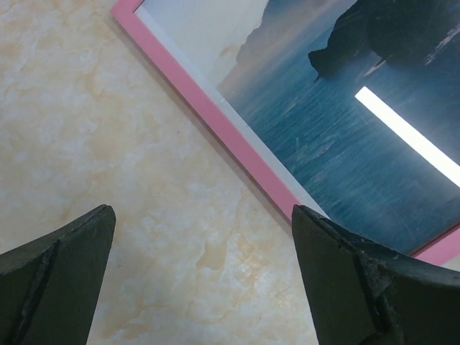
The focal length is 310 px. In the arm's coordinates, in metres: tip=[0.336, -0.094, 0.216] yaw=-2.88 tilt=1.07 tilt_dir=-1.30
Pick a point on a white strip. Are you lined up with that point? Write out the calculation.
White strip: pixel (409, 134)
Where the gripper would land if it went straight down: (204, 225)
Offset right in the image ≈ 0.223 m
Offset up in the image ≈ 0.096 m
Image right, in the arm's axes = (cos(yaw), sin(yaw)) = (cos(-2.88), sin(-2.88)) = (-0.966, -0.259)
Image up, in the arm's axes = (-sin(yaw), cos(yaw)) = (0.259, -0.966)
Move = offset right × image right + offset up × image up = 0.223 × (-0.966, -0.259) + 0.096 × (0.259, -0.966) = (-0.191, -0.150) m
Target = tip + move = (0.336, -0.094) + (-0.191, -0.150) = (0.145, -0.244) m
Length of the move = √((-0.191)² + (-0.150)²) = 0.243 m
Lined up (within 0.02 m)? 0.243 ≥ 0.02, so no
